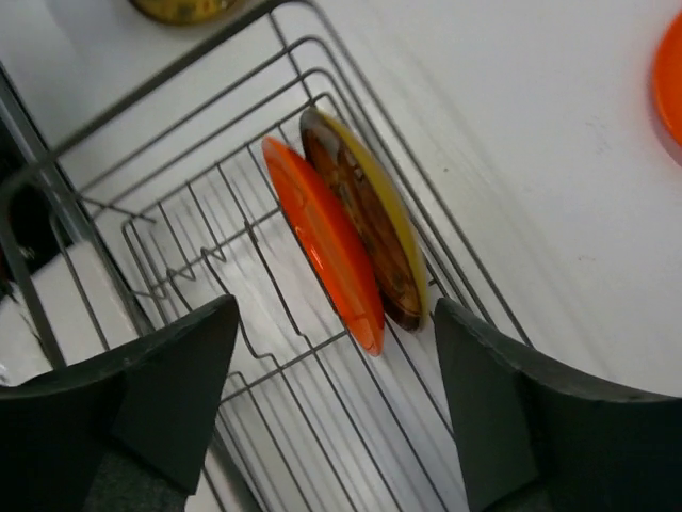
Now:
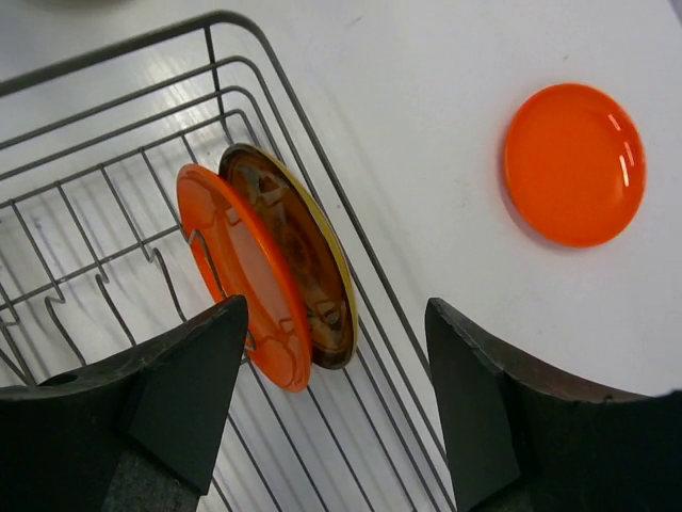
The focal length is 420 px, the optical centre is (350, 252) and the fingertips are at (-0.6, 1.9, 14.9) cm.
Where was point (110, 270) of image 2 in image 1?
[230, 252]
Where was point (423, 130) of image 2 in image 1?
[535, 76]
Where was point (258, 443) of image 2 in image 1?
[361, 405]
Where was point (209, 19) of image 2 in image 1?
[270, 4]
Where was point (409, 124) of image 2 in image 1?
[515, 72]
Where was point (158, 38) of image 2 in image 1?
[231, 32]
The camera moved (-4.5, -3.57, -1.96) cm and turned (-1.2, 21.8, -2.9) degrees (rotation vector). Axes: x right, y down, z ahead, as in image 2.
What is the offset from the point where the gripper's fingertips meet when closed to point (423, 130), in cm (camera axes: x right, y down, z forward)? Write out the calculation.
Match in image 1: (535, 76)
Lens distortion: small
Corrected for the turn = (535, 76) rotated by (1.2, -21.8, 2.9) degrees = (373, 87)
Disparity in x = 373 - 423 = -50 px
Pixels from centre = 373 - 350 = 23 px
Depth = (focal length × move right - pixels from centre × move ahead) / disparity = (420 × (-4.5) - 23 × (-1.96)) / (-50) = (-1890 - (-45.08)) / (-50) = -1844.92 / (-50) = 36.9 cm
Right of the camera = (x - centre x) × depth / focal length = (423 - 350) × 36.9 / 420 = 6.4 cm
Down from the camera = (y - centre y) × depth / focal length = (130 - 252) × 36.9 / 420 = -10.7 cm
From the fingertips = (right, down, depth) - fingertips = (6.4, -10.7, 36.9) - (-0.6, 1.9, 14.9) = (7.0, -12.6, 22.0) cm
Between the fingers? no
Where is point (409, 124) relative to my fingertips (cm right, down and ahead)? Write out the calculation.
Match in image 1: (515, 72)
Lens distortion: small
Corrected for the turn = (515, 72) rotated by (1.2, -21.8, 2.9) degrees = (356, 79)
Disparity in x = 356 - 409 = -53 px
Pixels from centre = 356 - 350 = 6 px
Depth = (focal length × move right - pixels from centre × move ahead) / disparity = (420 × (-4.5) - 6 × (-1.96)) / (-53) = (-1890 - (-11.76)) / (-53) = -1878.24 / (-53) = 35.4 cm
Right of the camera = (x - centre x) × depth / focal length = (409 - 350) × 35.4 / 420 = 5.0 cm
Down from the camera = (y - centre y) × depth / focal length = (124 - 252) × 35.4 / 420 = -10.8 cm
From the fingertips = (right, down, depth) - fingertips = (5.0, -10.8, 35.4) - (-0.6, 1.9, 14.9) = (5.6, -12.7, 20.5) cm
Between the fingers? no
